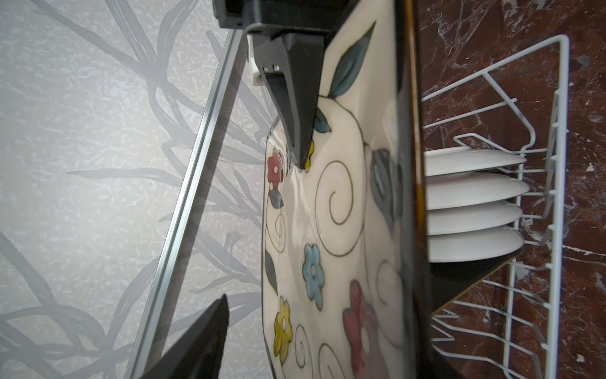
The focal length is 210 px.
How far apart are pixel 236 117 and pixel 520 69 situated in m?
0.524

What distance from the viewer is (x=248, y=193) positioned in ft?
1.766

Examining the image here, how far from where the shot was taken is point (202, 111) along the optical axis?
1.643 feet

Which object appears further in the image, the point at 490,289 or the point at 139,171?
the point at 139,171

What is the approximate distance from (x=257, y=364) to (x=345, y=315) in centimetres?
57.4

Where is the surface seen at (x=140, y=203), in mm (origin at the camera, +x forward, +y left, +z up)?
(448, 341, -28)

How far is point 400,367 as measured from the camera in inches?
2.47

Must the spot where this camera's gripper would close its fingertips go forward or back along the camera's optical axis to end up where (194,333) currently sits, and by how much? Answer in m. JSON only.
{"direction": "back", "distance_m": 0.021}

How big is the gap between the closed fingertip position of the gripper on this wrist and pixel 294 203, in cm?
8.3

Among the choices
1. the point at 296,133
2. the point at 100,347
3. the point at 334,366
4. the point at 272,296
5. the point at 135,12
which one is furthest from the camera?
the point at 135,12

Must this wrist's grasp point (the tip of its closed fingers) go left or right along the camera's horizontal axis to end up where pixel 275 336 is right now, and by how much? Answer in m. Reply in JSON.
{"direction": "left", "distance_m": 0.024}

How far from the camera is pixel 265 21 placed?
3.59 inches

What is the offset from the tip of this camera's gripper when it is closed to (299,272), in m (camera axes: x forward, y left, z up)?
(0.059, 0.001, -0.005)

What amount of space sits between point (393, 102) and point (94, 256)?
57.8cm

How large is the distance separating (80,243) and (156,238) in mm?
123

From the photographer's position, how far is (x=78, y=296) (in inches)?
15.90

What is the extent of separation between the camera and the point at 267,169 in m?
0.241

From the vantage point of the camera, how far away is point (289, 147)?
0.163 m

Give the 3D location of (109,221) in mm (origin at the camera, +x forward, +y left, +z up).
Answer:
(427, 386, -62)

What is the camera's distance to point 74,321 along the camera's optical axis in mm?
400

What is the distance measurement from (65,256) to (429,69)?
0.792m

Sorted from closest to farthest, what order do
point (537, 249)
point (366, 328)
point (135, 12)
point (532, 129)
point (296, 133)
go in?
point (366, 328) → point (296, 133) → point (537, 249) → point (532, 129) → point (135, 12)

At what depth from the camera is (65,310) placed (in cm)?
39.6

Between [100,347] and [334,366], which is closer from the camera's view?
[334,366]

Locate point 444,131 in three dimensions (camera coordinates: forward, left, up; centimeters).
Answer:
(37.5, -25.1, 9.5)

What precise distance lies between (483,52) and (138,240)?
0.717 metres
